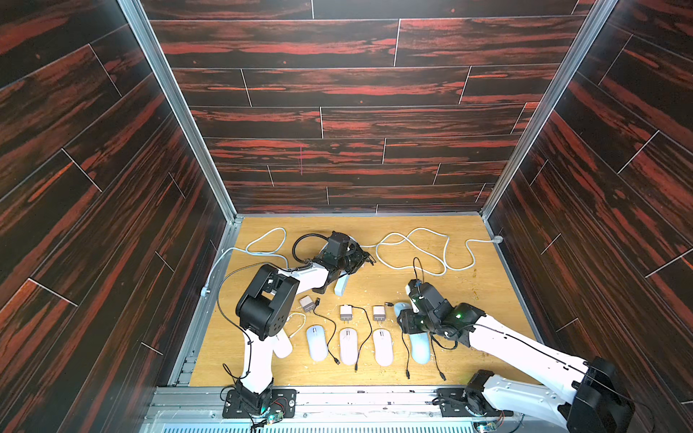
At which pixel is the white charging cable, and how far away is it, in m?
(304, 323), 0.897 m
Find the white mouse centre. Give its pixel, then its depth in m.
(316, 335), 0.847 m
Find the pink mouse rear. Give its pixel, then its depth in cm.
(384, 353), 83.4 cm
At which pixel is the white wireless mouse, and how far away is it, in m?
(282, 346), 0.860 m
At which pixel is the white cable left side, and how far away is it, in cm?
(205, 291), 101.4 cm
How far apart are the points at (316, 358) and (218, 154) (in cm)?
82.5
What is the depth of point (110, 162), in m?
0.619
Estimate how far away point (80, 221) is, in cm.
55.4
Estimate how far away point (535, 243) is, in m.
0.937
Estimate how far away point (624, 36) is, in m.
0.638
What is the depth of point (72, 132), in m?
0.542
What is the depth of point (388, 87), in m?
0.820
